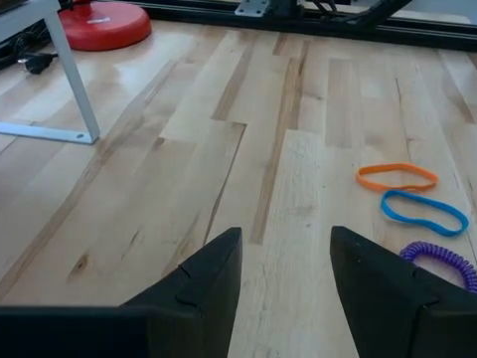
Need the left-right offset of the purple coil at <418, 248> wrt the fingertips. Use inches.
right by 4.5in
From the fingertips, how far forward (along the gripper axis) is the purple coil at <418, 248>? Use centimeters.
about 12.1cm
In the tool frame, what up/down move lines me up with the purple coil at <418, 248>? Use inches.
down by 3.1in
